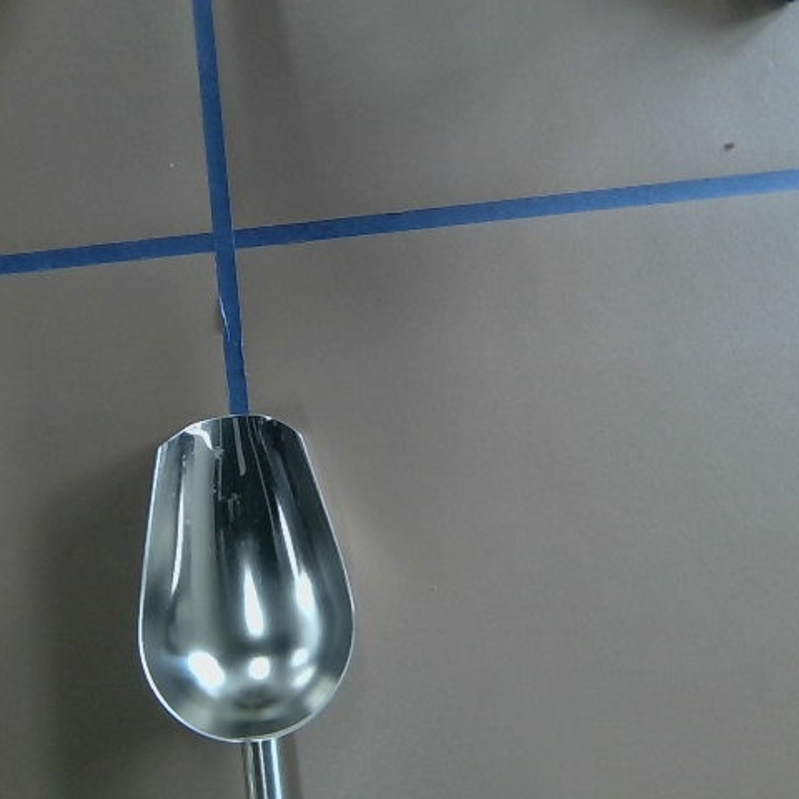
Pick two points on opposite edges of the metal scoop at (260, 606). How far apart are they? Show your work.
Actual size ≈ 9.5 cm
Edge pixels: (142, 606), (352, 606)
Size in pixels = 352 - 142 = 210 px
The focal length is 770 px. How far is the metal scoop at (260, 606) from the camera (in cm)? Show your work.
Depth = focal length × actual size / size in pixels = 770 × 9.5 / 210 = 34.8 cm
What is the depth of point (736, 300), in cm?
38.4
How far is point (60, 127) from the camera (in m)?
0.40
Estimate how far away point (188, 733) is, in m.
0.38
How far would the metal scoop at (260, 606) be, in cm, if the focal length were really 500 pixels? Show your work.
Depth = focal length × actual size / size in pixels = 500 × 9.5 / 210 = 22.6 cm
